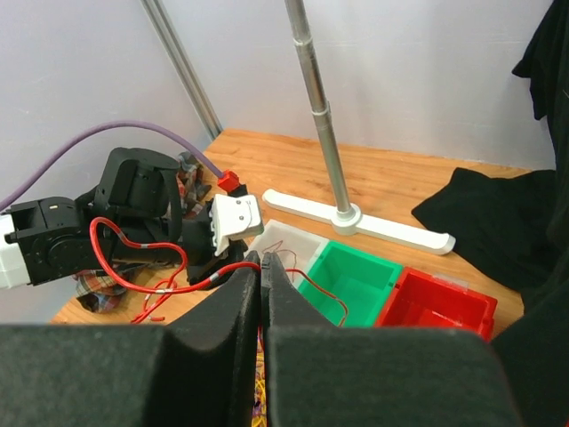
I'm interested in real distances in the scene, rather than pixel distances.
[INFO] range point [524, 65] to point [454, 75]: 4.3 inches
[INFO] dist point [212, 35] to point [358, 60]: 13.5 inches
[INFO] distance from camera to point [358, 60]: 27.4 inches
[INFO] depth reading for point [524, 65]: 20.9 inches
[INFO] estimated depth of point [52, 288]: 31.2 inches
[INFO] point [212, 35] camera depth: 32.7 inches
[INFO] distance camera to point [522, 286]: 20.4 inches
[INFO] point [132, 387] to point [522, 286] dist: 23.6 inches
